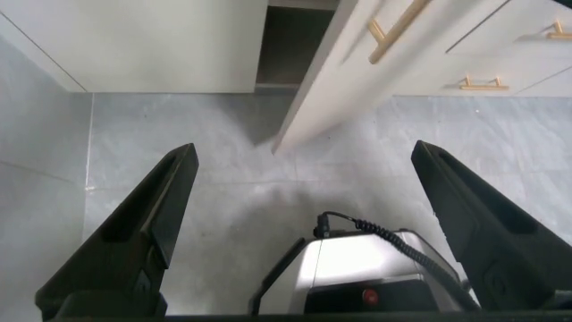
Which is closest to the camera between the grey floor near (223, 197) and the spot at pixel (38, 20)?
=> spot at pixel (38, 20)
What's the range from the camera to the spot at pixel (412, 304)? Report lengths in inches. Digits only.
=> 22.4
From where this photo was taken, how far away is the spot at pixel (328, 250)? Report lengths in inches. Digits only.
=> 22.2
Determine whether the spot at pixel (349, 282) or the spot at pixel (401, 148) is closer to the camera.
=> spot at pixel (349, 282)
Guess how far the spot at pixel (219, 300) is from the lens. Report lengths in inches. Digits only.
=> 28.4
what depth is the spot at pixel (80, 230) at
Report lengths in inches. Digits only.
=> 27.1
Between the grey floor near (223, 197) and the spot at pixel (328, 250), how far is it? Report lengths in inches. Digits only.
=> 13.1
